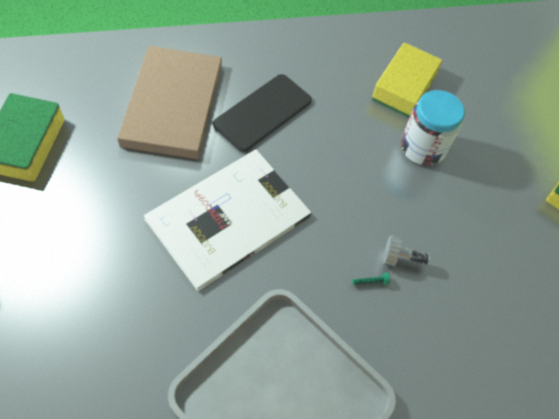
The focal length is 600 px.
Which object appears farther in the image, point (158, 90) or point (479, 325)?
point (158, 90)

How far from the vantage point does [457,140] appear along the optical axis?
91.2 centimetres

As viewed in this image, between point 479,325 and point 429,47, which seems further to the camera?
point 429,47

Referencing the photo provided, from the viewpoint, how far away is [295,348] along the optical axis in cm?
73.7

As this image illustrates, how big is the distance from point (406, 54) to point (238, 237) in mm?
404

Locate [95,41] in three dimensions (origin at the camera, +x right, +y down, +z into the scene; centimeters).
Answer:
(-29.3, -26.8, 95.8)

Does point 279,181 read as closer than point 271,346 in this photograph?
No

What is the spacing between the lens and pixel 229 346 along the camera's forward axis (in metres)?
0.732

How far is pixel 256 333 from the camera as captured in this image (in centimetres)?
74.2

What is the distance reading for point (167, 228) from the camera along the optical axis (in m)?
0.795

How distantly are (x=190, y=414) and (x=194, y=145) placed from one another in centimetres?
36.2

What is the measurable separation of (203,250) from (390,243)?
0.800 ft

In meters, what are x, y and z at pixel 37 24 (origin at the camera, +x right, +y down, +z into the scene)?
(-0.742, -0.567, 1.849)

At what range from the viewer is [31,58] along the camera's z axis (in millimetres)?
933

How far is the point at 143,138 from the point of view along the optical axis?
0.848 metres

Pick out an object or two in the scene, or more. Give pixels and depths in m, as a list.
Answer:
- phone (262, 113): 0.902 m
- sponge (406, 79): 0.914 m
- bolt (374, 279): 0.780 m

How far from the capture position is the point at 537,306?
78.8cm

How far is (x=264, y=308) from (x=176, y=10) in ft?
4.665
